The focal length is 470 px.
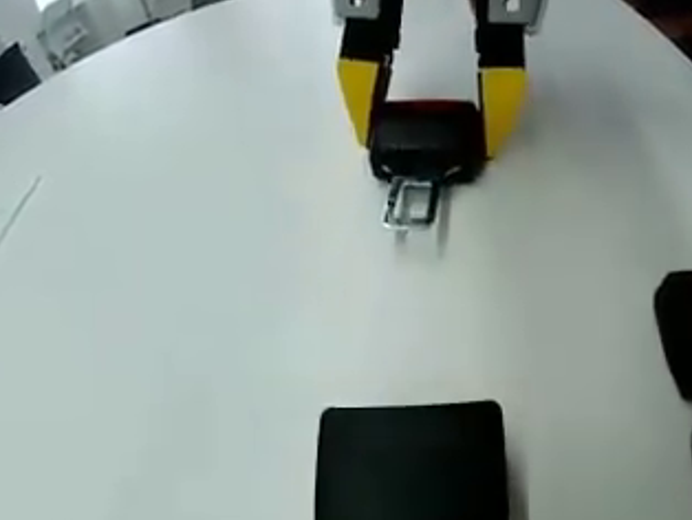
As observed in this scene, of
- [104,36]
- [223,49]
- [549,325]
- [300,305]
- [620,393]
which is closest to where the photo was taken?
[620,393]

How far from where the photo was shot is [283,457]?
0.145 m

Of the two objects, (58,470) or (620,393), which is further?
(58,470)

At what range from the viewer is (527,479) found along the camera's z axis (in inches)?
4.81

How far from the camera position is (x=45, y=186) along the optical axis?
0.347 m

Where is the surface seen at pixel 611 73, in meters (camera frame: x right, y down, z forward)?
(0.178, -0.145, 0.278)

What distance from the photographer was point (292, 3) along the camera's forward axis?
52.2cm

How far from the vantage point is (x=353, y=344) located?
16.8 cm

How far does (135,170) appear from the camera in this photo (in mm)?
303

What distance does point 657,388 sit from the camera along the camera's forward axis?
130mm

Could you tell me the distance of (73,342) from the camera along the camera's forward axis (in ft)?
0.681

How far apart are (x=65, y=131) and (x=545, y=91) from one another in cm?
45.6

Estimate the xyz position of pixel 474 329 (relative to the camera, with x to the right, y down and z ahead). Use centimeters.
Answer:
(4.6, 2.4, 16.2)

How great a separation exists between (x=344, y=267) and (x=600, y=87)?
21.8 cm

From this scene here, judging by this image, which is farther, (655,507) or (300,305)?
(300,305)

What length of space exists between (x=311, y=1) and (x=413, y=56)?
26.3cm

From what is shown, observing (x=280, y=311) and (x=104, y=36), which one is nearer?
(x=280, y=311)

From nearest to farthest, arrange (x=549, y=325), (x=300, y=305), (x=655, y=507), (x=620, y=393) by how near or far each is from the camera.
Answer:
(x=655, y=507), (x=620, y=393), (x=549, y=325), (x=300, y=305)

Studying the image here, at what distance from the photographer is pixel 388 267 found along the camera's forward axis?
7.45 inches

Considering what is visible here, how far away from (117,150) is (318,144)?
0.183 meters

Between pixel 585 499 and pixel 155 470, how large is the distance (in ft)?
0.494

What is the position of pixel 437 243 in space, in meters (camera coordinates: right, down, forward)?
(0.038, -0.007, 0.193)

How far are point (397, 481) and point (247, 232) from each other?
15.3 cm
